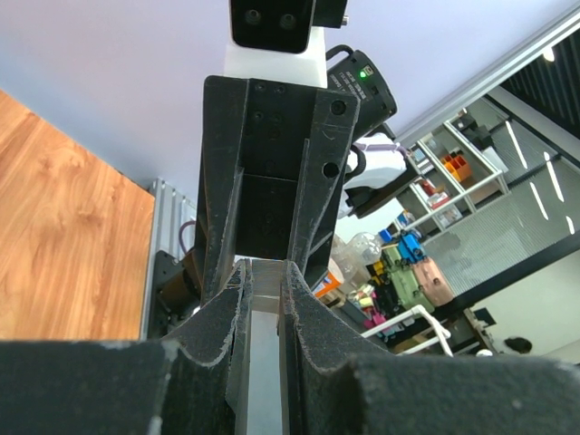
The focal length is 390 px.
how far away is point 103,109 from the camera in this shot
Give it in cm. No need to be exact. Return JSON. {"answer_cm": 71}
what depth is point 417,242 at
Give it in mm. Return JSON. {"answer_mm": 3928}
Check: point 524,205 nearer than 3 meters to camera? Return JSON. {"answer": false}
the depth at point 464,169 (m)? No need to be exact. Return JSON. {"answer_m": 4.38}
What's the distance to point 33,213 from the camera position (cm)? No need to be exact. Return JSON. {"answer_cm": 51}
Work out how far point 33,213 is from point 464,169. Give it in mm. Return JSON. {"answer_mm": 4510}
